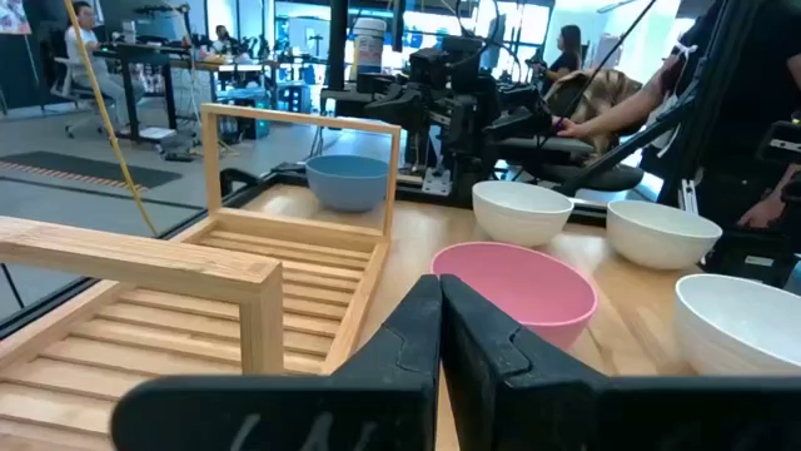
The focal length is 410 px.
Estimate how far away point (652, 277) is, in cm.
55.9
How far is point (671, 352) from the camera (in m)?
0.402
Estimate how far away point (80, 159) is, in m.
3.144
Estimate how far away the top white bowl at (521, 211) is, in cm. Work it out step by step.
True size ~ 12.9 cm
Edges: (473, 204), (564, 223)
Apparent size = sqrt((564 - 473)**2 + (223 - 204)**2) = 93 px
Distance = focal length * true size / apparent size = 410 * 12.9 / 93 = 56.9 cm
